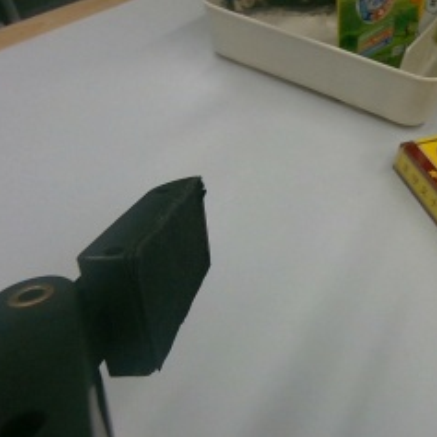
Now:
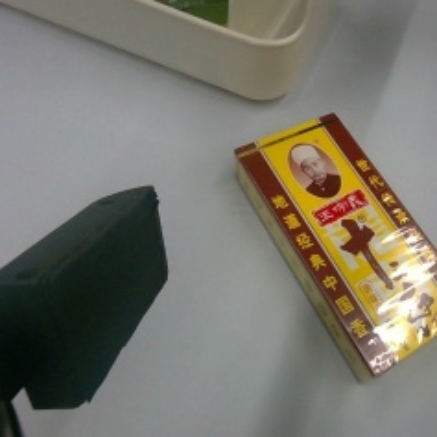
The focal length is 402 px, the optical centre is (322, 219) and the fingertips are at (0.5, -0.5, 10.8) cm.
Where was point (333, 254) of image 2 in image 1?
out of view
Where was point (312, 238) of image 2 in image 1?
out of view
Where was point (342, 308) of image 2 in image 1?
out of view
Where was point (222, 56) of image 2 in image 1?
[389, 89]
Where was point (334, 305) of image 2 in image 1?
out of view
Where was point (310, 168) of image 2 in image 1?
out of view
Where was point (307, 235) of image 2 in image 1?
out of view
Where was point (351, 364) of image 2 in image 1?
out of view
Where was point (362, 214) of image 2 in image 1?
out of view
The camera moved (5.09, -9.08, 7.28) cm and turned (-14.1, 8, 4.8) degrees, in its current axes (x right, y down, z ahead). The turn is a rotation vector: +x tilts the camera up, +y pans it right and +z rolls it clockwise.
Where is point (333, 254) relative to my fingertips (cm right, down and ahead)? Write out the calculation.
Same point in image 1: out of view, so can't triangulate
Depth by eye ≈ 17.5 cm
Right of the camera = (x - centre x) × depth / focal length = (333 - 322) × 17.5 / 402 = 0.5 cm
Down from the camera = (y - centre y) × depth / focal length = (254 - 219) × 17.5 / 402 = 1.5 cm
From the fingertips = (right, down, depth) - fingertips = (0.5, 1.5, 17.5) - (0.5, -0.5, 10.8) = (0.0, 2.0, 6.7) cm
Between the fingers? no
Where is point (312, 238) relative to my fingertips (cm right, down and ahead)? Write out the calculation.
Same point in image 1: out of view, so can't triangulate
Depth by eye ≈ 17.7 cm
Right of the camera = (x - centre x) × depth / focal length = (312 - 322) × 17.7 / 402 = -0.4 cm
Down from the camera = (y - centre y) × depth / focal length = (238 - 219) × 17.7 / 402 = 0.8 cm
From the fingertips = (right, down, depth) - fingertips = (-0.4, 0.8, 17.7) - (0.5, -0.5, 10.8) = (-0.9, 1.3, 6.9) cm
Between the fingers? no
